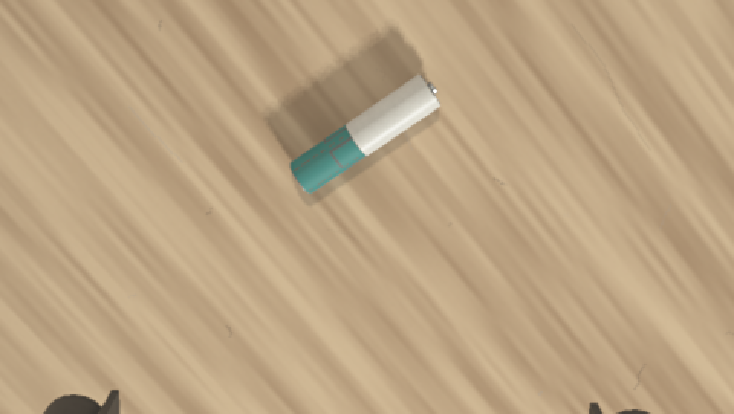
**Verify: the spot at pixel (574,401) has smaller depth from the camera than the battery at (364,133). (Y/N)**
N

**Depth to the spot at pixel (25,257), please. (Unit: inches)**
Close to 10.1 in.

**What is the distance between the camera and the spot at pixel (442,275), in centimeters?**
The spot at pixel (442,275) sits about 26.0 cm away.

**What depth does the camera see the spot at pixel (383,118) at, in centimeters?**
The depth is 23.5 cm.

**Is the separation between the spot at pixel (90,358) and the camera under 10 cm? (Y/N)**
N

